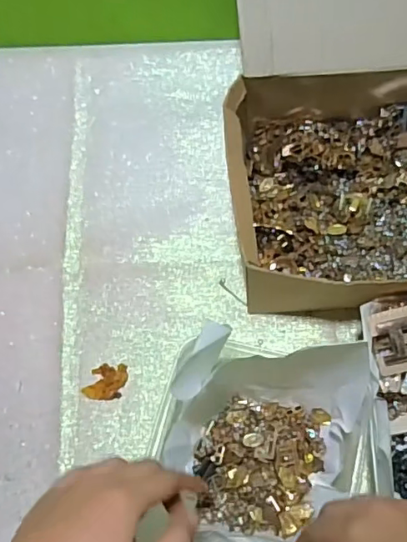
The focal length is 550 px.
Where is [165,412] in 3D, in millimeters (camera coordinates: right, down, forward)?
(-29, 114, 441)

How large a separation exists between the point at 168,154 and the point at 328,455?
13.83 inches

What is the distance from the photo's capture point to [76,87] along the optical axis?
2.135ft

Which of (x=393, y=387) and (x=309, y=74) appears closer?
(x=393, y=387)

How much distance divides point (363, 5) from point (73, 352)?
1.334 feet

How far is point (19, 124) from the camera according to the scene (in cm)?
63.8

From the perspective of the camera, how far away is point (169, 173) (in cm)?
60.5

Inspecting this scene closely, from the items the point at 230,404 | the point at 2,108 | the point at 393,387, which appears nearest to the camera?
the point at 393,387

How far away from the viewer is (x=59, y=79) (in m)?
0.66

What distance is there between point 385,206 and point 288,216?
0.10 metres

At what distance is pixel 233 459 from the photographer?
45.7 cm

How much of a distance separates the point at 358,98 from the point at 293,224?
0.454ft

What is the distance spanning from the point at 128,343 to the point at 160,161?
203 mm

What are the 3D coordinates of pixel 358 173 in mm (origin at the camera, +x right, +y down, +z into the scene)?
(158, -97, 557)

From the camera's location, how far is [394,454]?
457mm

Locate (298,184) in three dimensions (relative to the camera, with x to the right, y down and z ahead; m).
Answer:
(0.097, -0.084, 0.553)

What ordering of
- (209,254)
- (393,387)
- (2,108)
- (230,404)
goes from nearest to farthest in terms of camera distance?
(393,387) → (230,404) → (209,254) → (2,108)

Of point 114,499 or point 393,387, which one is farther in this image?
point 393,387

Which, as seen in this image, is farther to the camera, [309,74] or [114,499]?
[309,74]

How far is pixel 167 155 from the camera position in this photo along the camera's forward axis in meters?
0.61

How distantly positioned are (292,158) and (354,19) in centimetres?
13.1

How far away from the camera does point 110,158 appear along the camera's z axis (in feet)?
2.02

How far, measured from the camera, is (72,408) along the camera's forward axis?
50.9 cm
